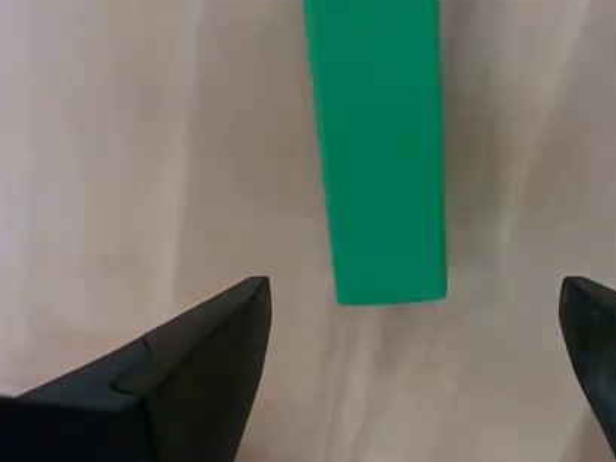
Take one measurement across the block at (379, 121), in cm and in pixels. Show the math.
True size ≈ 2.6 cm
Opposite edges: (316, 124), (443, 120)
Size in the image = √((443 − 316)² + (124 − 120)²) = 127 px
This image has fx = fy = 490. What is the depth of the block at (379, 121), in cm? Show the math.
Distance from the camera = focal length × true size ÷ size in the image = 490 × 2.6 ÷ 127 = 10.0 cm
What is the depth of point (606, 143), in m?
0.128
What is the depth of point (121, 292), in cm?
14.7
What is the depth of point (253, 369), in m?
0.094
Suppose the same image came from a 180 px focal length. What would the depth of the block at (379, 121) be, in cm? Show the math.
Distance from the camera = focal length × true size ÷ size in the image = 180 × 2.6 ÷ 127 = 3.7 cm
